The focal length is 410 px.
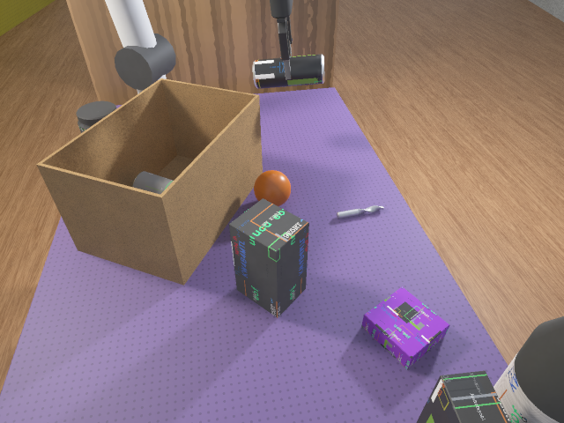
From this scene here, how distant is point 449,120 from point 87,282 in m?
2.248

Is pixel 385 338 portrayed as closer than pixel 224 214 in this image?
Yes

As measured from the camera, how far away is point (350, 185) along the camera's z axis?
0.800m

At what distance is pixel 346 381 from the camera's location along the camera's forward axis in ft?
1.660

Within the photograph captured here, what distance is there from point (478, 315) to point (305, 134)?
914 mm

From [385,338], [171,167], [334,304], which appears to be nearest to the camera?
[385,338]

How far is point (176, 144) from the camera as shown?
2.809 ft

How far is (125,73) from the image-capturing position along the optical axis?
2.827 feet

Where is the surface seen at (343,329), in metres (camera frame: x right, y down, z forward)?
(0.083, 0.160, 0.561)

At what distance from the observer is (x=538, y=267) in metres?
1.539

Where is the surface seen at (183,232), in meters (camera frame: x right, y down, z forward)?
(-0.138, 0.029, 0.579)

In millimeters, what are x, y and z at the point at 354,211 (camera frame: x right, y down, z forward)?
(128, -1, 725)

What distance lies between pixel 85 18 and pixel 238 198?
0.617 metres

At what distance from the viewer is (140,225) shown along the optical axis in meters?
0.560

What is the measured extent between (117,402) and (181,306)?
14.6 cm

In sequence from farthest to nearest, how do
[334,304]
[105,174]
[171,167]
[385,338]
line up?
[171,167], [105,174], [334,304], [385,338]

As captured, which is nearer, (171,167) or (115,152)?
(115,152)

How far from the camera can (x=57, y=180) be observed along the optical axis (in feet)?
1.855

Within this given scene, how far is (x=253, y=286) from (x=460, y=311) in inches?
11.55

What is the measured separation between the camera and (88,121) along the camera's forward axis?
734 millimetres

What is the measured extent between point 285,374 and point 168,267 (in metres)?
0.226

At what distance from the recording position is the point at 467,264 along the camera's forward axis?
1.551m
